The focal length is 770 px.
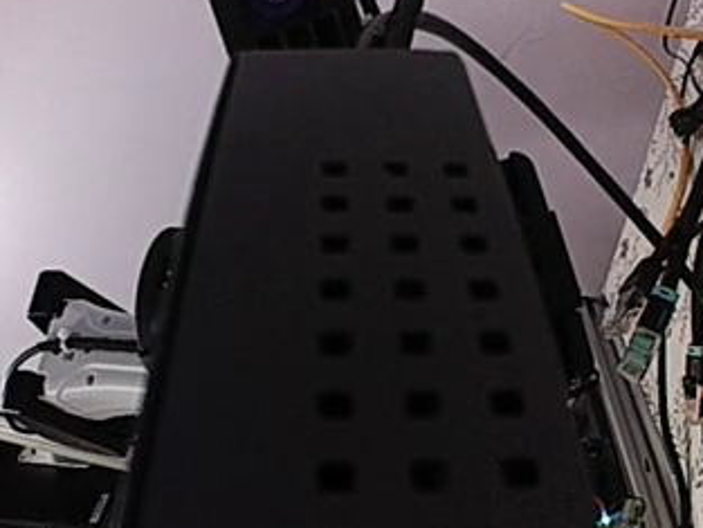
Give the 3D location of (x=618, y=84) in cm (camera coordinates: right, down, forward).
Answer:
(22.8, -15.5, 61.8)

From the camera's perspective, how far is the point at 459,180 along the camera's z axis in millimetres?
65

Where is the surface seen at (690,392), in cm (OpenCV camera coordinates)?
(19.2, 7.1, 40.1)

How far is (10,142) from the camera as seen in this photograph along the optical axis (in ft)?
2.295

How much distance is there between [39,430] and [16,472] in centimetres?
62.9

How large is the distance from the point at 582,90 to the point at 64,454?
0.803m

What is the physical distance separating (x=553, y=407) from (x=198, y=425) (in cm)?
2.3

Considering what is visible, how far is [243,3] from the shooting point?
0.197 meters

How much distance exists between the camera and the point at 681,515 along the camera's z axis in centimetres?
39.7

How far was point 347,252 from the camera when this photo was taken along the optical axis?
59 mm

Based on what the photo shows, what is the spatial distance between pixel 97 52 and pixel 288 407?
2.208 feet

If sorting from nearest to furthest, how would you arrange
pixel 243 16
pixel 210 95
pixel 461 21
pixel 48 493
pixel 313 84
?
pixel 313 84
pixel 243 16
pixel 461 21
pixel 210 95
pixel 48 493

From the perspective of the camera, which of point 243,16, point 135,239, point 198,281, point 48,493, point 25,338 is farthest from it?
point 48,493

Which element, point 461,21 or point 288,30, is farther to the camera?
point 461,21

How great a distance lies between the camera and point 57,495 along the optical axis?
37.10 inches

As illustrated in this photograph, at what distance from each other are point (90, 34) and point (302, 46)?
0.509 meters

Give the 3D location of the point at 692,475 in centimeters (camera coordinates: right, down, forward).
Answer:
(20.1, 12.2, 40.7)

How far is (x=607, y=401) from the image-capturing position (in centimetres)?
54.7

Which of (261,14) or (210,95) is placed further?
(210,95)

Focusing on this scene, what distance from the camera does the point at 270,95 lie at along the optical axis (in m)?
0.075

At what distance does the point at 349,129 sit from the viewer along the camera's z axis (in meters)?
0.071

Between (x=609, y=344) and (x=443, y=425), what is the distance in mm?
594

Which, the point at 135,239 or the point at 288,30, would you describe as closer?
the point at 288,30
